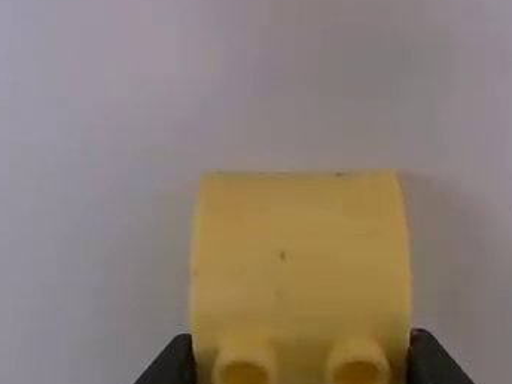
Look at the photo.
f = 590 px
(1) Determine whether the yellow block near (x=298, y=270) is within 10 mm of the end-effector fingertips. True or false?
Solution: False.
